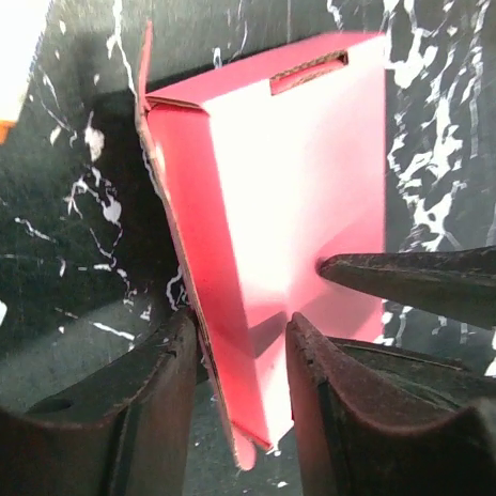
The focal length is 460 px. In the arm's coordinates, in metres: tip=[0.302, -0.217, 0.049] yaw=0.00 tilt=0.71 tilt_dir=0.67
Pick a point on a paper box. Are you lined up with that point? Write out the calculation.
Paper box: at (264, 139)
Going straight down, the gripper lands at: (240, 315)
Offset right in the picture ≈ 0.004 m
Offset up in the picture ≈ 0.057 m
Picture right, in the arm's axes = (cos(yaw), sin(yaw)) = (cos(0.00), sin(0.00)) = (1.000, 0.000)
Picture up, in the arm's axes = (-sin(yaw), cos(yaw)) = (0.000, 1.000)
Move = offset right * picture right + offset up * picture up = 0.004 * (1.000, 0.000) + 0.057 * (0.000, 1.000) = (0.004, 0.057) m
New position = tip + move = (0.302, -0.217) + (0.004, 0.057) = (0.306, -0.160) m
Distance to move = sqrt(0.004^2 + 0.057^2) = 0.057 m
Lined up (within 0.02 m)? 0.057 >= 0.02, so no
